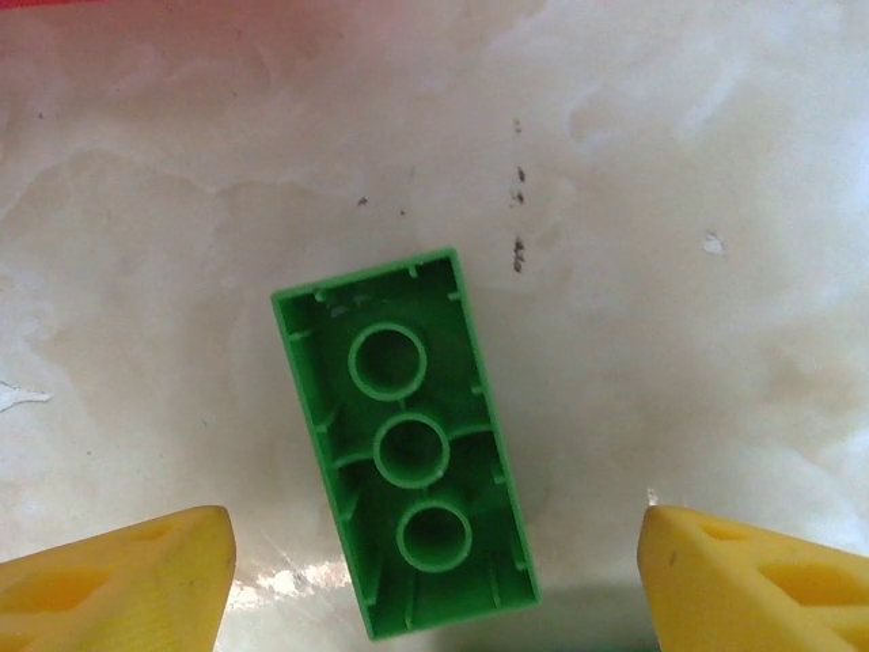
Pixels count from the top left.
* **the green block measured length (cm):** 6
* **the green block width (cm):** 3
